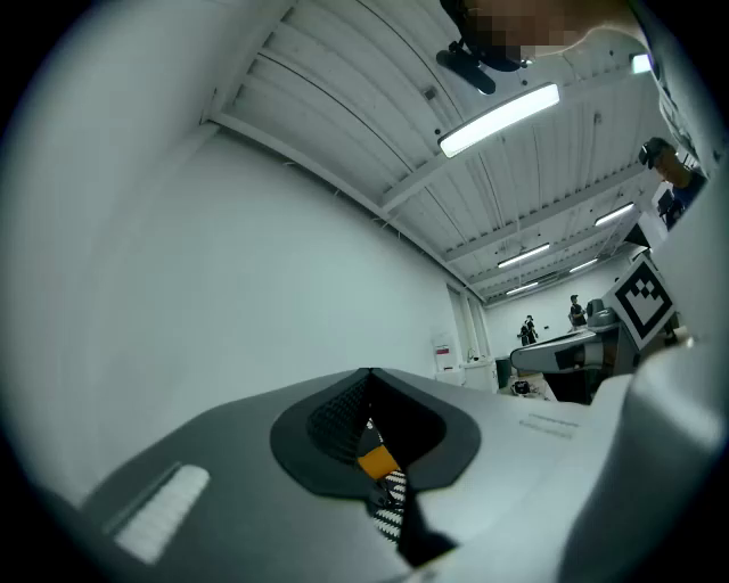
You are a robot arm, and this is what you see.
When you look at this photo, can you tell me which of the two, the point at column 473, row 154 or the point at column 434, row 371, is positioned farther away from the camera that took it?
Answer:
the point at column 434, row 371
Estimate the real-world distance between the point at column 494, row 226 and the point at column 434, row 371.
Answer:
Somewhere around 7.9 ft.
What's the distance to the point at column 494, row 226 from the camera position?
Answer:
7.6 ft, roughly.
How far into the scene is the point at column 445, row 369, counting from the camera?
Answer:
Somewhere near 5.9 ft.
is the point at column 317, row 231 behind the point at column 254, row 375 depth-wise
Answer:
yes
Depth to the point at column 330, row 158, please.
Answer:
Close to 4.5 ft.
